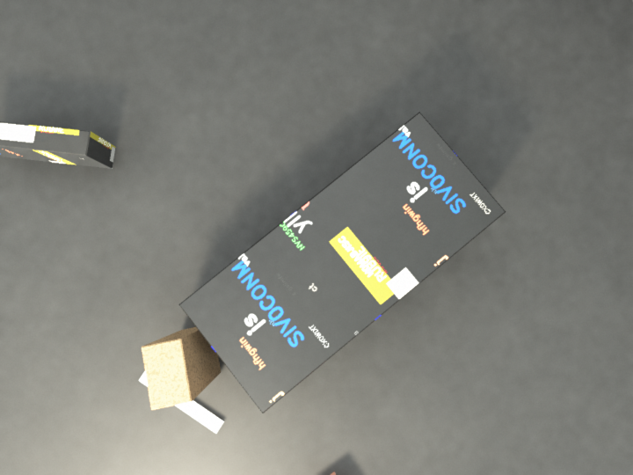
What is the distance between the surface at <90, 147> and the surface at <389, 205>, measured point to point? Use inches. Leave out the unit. 9.7
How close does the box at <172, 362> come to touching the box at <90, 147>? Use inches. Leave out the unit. 6.3
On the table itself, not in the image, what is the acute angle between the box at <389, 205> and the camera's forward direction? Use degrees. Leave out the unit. 54
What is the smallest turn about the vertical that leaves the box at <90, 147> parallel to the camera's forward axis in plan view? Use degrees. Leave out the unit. 81
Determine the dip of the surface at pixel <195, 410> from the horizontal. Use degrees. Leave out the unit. 1
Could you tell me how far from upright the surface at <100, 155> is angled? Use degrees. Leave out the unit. 0
